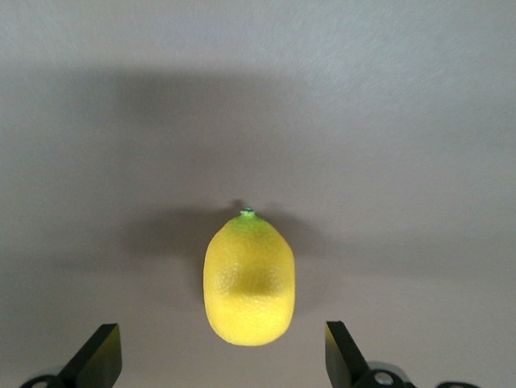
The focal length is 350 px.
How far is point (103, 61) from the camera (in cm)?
21.4
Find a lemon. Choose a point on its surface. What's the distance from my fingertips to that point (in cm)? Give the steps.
Where the fingertips would meet: pixel (223, 326), depth ~ 16.4 cm
Lemon: pixel (249, 279), depth ~ 20.0 cm
Ahead = object depth - fingertip depth = 20.0 - 16.4 = 3.6 cm
Right of the fingertips ~ 1.2 cm
Down from the fingertips ~ -1.4 cm
Total distance = sqrt(ahead**2 + right**2 + down**2) = sqrt(3.6**2 + 1.2**2 + (-1.4)**2) = 4.0 cm
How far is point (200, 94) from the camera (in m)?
0.218
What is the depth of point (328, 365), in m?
0.145
